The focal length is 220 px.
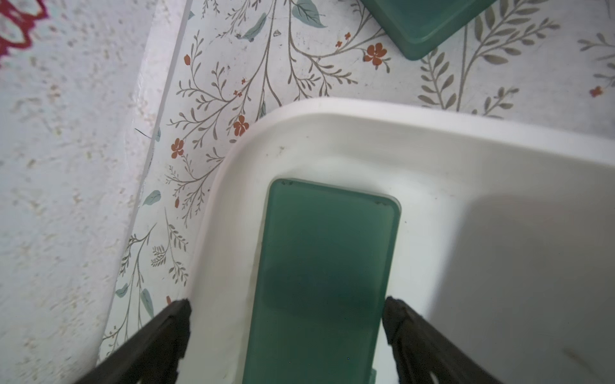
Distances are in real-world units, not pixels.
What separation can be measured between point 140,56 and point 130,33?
1.8cm

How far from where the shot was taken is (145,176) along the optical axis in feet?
0.697

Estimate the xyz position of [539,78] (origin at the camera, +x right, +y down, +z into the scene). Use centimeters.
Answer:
(10.8, -4.5, 9.3)

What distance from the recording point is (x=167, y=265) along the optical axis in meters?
0.198

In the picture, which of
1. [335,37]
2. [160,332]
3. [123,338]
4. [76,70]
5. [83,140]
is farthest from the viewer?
[123,338]

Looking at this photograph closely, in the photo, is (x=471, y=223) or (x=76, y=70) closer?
(x=471, y=223)

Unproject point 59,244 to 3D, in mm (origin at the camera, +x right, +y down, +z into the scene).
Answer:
(-233, 51, 214)

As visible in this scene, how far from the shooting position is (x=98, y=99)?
7.82 inches

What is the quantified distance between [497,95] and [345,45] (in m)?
0.081

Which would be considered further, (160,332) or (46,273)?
(46,273)

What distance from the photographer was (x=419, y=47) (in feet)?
0.357

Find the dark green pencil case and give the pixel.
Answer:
(326,266)

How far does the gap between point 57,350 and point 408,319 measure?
383mm

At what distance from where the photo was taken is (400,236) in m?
0.113

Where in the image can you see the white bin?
(366,114)

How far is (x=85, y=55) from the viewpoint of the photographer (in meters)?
0.181

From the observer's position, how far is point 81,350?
0.889 ft

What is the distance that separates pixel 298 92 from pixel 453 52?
85mm

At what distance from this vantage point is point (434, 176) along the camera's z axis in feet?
0.334
